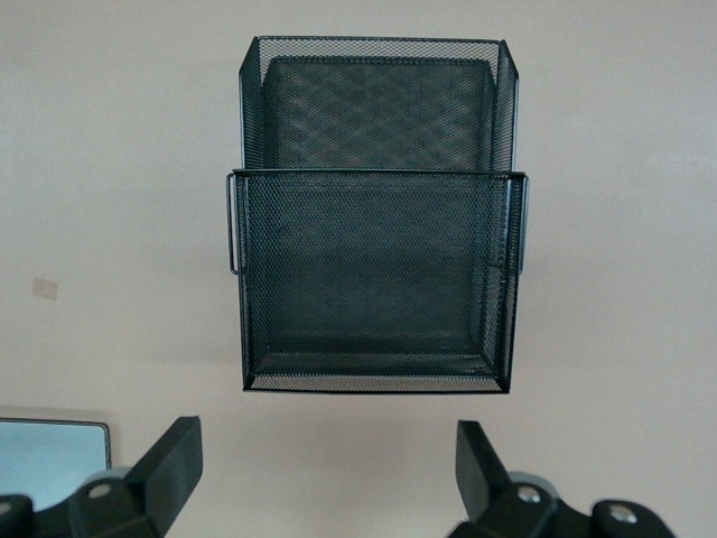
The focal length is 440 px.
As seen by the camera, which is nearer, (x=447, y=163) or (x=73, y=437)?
(x=447, y=163)

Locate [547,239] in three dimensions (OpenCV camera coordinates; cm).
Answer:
(22.8, -3.9, 52.9)

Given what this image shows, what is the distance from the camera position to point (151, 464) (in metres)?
0.118

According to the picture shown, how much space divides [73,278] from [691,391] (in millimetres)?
806

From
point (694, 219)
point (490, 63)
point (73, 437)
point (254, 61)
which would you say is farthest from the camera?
point (73, 437)

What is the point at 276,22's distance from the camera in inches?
19.13

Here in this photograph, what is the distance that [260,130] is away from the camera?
436 millimetres

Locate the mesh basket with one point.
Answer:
(374,279)

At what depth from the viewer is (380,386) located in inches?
15.93

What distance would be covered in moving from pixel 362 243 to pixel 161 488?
0.417m

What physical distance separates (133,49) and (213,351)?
1.204 ft

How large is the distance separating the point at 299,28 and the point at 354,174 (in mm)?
222

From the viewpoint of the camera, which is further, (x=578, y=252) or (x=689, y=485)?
(x=689, y=485)

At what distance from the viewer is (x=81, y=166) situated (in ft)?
1.676

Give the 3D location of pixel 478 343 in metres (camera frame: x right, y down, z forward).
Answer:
(0.132, 0.082, 0.487)

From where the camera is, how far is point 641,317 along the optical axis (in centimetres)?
54.6

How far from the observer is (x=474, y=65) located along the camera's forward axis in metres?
0.490

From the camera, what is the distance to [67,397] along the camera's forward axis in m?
0.562
